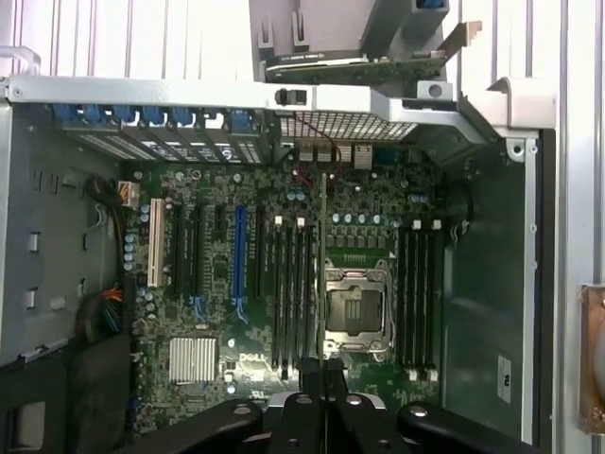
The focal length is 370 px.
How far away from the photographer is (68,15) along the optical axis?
394 millimetres

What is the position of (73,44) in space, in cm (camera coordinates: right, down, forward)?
(-24.4, -19.9, 39.3)

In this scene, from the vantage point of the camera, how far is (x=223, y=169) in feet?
1.239

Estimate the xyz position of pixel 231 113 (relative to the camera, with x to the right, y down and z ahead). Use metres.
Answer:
(-0.050, -0.084, 0.263)

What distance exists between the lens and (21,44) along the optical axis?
391 millimetres

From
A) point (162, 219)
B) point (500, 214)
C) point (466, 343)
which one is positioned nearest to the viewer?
point (500, 214)

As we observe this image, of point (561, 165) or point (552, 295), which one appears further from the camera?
point (561, 165)

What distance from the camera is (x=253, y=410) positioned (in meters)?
0.099

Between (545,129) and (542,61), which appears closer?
(545,129)

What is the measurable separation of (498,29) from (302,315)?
1.249 feet

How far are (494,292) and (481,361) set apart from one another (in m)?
0.060

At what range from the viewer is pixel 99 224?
0.333 metres

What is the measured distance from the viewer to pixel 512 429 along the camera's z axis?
9.42 inches

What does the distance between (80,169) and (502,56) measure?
1.454ft

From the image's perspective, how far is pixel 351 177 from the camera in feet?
1.248

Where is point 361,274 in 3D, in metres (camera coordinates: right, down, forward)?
(0.060, 0.043, 0.373)

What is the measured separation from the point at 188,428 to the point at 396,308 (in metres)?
0.313

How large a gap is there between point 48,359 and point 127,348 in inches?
3.56

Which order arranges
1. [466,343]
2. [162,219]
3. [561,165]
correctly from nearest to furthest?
[466,343] → [162,219] → [561,165]

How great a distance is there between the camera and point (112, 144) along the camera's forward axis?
306mm

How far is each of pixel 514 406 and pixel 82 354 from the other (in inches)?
11.93

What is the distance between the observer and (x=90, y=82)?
0.741 ft

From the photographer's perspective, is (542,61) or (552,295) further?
(542,61)
